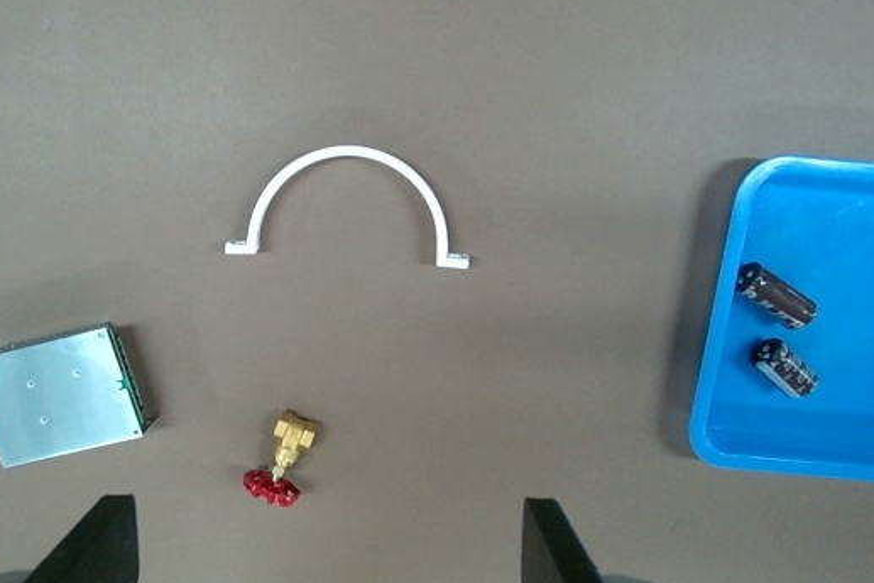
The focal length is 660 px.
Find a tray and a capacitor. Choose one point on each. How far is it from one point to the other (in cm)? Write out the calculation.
Tray: at (822, 223), depth ~ 54.1 cm
Capacitor: at (758, 283), depth ~ 52.5 cm
Gap in the image plane ~ 8.1 cm
Depth gap = 54.1 - 52.5 = 1.6 cm
Total distance = sqrt(gap in the image plane**2 + depth gap**2) = sqrt(8.1**2 + 1.6**2) = 8.3 cm
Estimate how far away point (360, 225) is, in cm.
54.9
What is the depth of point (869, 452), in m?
0.566
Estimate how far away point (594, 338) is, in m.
0.565
